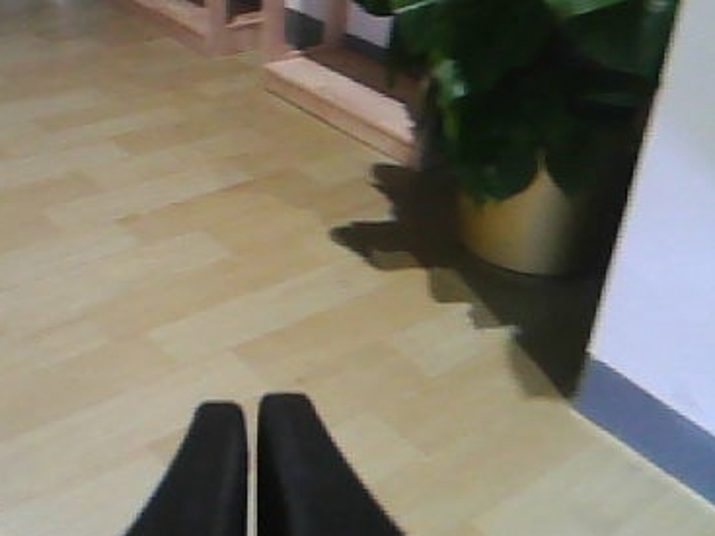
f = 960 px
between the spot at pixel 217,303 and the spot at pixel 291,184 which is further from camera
spot at pixel 291,184
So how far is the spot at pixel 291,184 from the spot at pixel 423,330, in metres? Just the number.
0.59
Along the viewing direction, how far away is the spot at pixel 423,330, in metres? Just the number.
1.77
